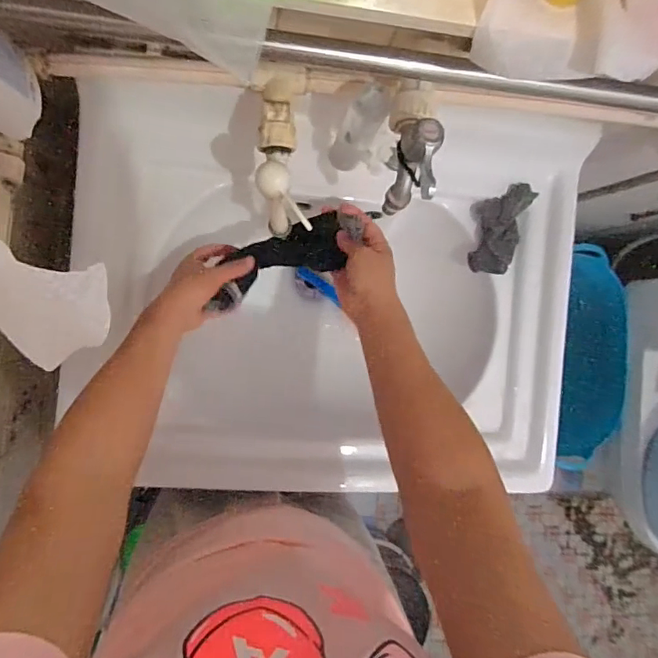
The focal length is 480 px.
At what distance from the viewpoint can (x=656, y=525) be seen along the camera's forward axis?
1.168 metres

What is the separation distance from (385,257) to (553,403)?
0.309 m

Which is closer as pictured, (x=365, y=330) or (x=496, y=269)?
(x=365, y=330)

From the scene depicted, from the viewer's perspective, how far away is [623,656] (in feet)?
5.690

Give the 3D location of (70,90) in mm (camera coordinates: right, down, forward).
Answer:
(-272, -252, 481)

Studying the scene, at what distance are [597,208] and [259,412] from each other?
101.0 centimetres

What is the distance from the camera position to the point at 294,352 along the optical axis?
0.702 m

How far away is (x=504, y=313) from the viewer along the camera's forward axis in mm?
649

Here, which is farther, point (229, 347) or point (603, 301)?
point (603, 301)

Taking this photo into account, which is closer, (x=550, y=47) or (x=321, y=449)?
(x=550, y=47)

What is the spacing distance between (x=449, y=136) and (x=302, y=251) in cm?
29.8

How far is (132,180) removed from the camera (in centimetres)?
52.4

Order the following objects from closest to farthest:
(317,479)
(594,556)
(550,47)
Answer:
1. (550,47)
2. (317,479)
3. (594,556)

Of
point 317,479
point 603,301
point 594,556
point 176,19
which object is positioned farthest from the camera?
point 594,556

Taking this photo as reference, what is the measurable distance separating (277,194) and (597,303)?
1.114 meters

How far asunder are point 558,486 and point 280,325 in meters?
1.296

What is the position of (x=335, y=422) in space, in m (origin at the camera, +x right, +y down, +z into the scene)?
(0.007, 0.129, 0.689)

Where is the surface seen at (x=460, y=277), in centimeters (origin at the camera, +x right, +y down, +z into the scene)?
(17.6, -7.3, 66.5)

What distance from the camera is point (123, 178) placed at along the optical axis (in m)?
0.519

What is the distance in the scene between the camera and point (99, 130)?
49.8 centimetres

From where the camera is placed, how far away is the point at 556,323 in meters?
0.638

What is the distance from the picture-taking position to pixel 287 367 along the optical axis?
695 mm

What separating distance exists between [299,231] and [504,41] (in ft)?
1.094
